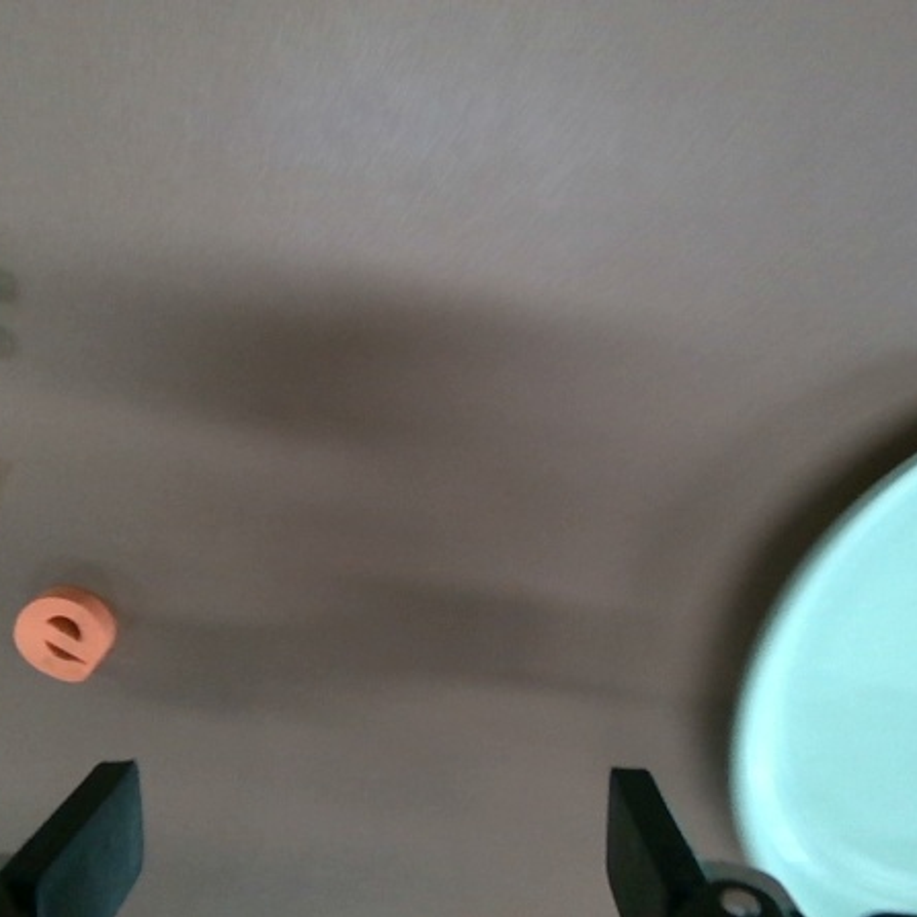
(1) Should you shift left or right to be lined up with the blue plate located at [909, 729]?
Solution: right
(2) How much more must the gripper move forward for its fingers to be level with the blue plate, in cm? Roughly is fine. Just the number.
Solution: 7
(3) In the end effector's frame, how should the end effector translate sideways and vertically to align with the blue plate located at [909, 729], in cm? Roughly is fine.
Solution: right by 16, down by 2
